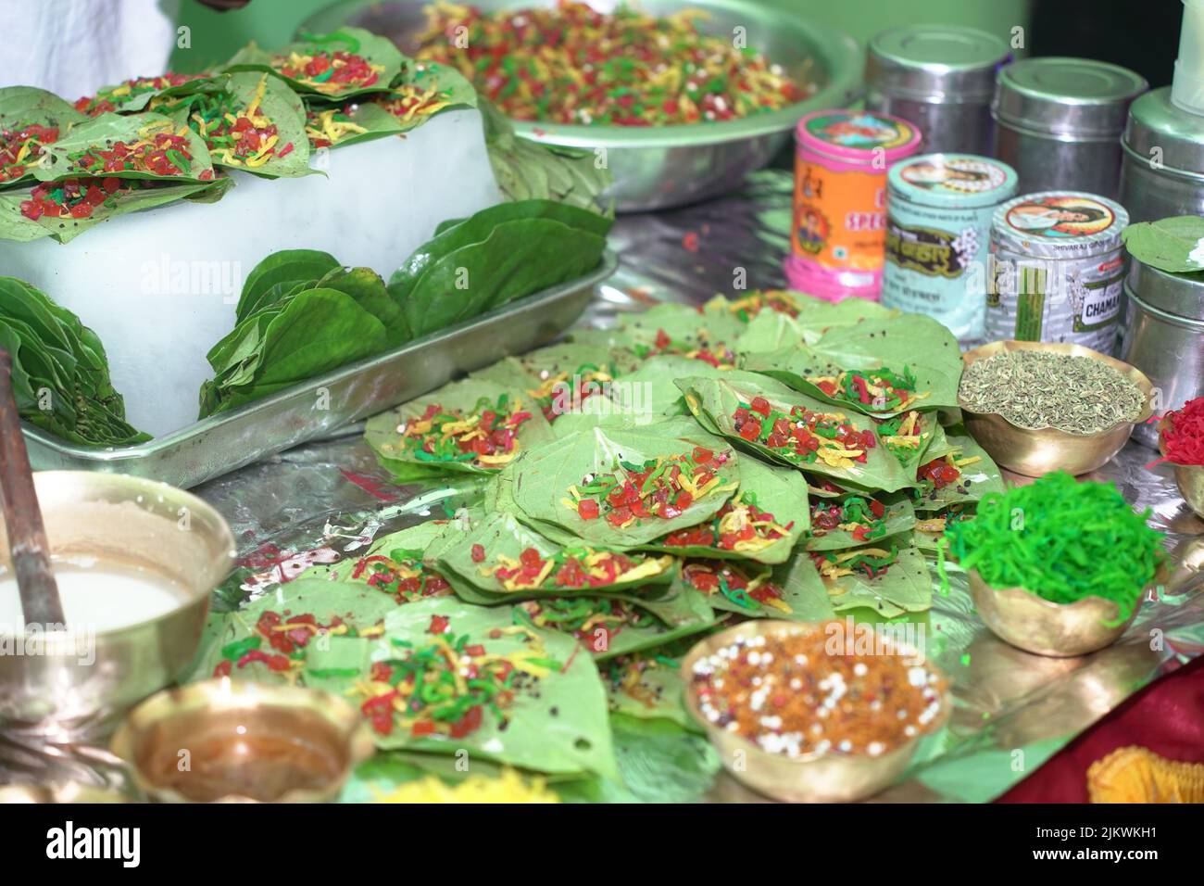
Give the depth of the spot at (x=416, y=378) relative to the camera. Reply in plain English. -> The spot at (x=416, y=378) sits 111.3 centimetres from the camera.
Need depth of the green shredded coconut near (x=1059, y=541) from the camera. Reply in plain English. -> The green shredded coconut near (x=1059, y=541) lies at roughly 92.5 centimetres from the camera.
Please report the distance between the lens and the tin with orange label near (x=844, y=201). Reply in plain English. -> Looking through the camera, the tin with orange label near (x=844, y=201) is about 123.8 centimetres away.
